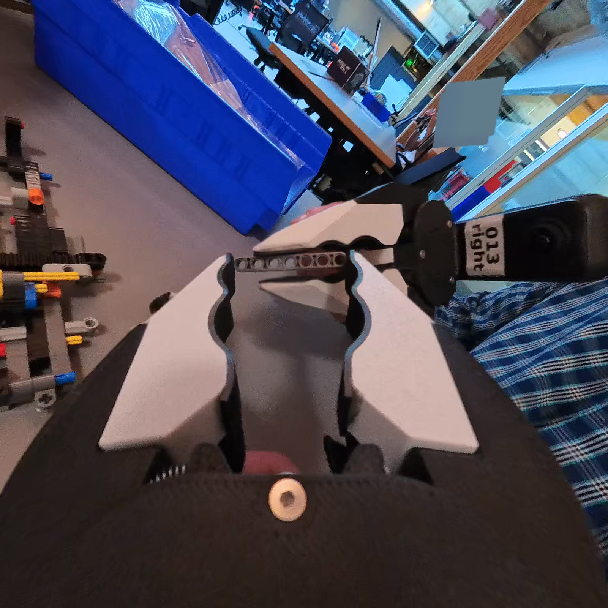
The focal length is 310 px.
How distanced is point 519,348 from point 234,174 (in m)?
0.302

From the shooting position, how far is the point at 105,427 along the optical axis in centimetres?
6.3

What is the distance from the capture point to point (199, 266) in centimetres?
26.8

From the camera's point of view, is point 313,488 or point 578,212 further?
point 578,212

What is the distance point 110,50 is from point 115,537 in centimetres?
36.0

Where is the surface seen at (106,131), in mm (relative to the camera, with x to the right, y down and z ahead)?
(-201, -175, 289)

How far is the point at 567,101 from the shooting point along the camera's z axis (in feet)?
12.023

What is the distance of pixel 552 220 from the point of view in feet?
0.553

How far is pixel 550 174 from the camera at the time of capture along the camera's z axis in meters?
3.575

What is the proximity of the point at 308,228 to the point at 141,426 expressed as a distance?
11.4 centimetres

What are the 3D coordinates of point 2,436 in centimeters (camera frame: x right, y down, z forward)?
(-13.5, 5.8, 13.2)

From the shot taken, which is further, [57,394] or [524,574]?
[57,394]

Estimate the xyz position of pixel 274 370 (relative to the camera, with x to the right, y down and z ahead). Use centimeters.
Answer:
(-2.6, 5.4, 25.7)

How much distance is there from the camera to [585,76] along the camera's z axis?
3.604 meters

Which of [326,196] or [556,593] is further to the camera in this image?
[326,196]

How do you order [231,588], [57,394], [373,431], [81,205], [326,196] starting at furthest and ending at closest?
[326,196], [81,205], [57,394], [373,431], [231,588]

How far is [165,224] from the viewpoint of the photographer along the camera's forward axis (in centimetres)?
27.0

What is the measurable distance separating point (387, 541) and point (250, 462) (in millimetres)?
172

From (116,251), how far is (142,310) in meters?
0.054

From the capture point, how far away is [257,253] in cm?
14.5

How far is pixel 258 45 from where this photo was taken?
2565 mm

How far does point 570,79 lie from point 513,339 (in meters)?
5.442

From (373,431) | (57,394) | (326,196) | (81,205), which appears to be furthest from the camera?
(326,196)
